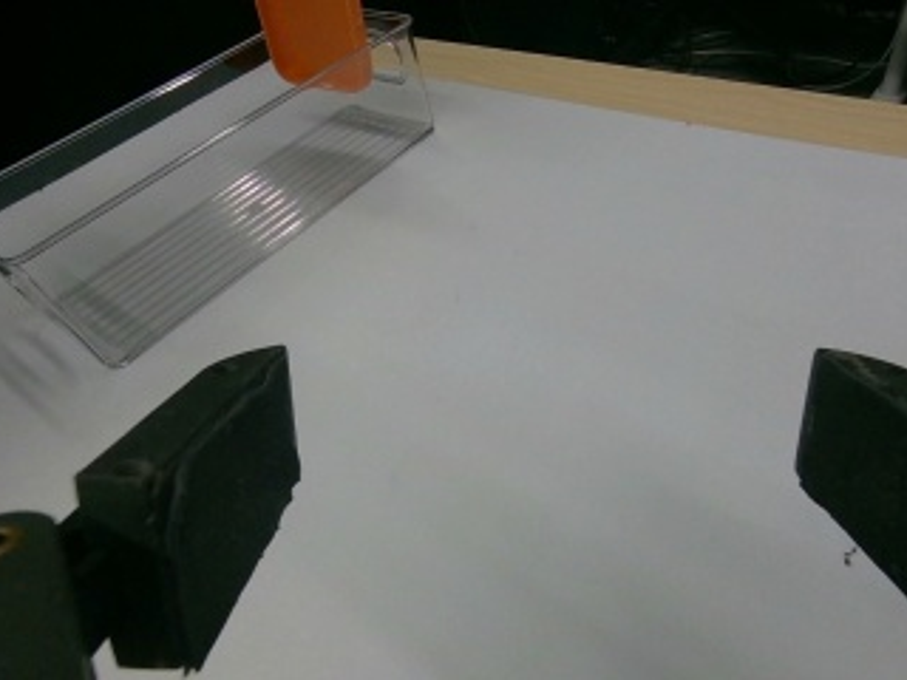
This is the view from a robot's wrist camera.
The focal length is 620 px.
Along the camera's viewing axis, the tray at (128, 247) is 382 mm out.
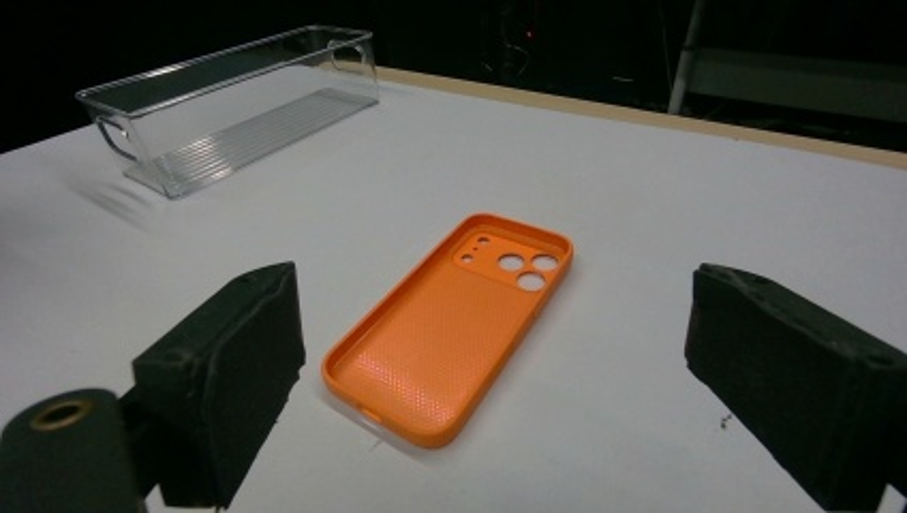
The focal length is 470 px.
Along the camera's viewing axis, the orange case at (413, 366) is 229 mm out.
